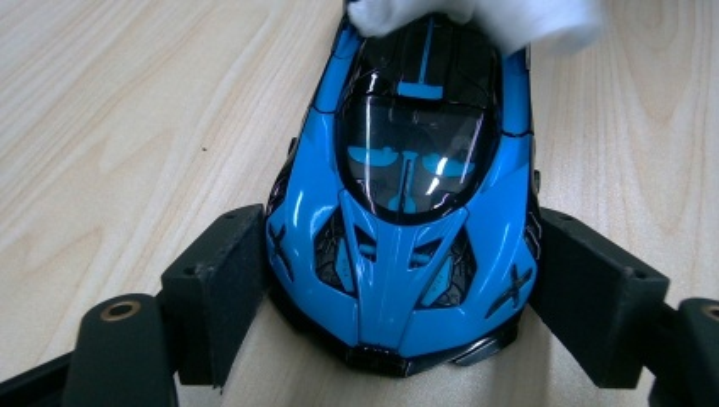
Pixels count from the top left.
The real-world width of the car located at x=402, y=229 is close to 6.2 cm.
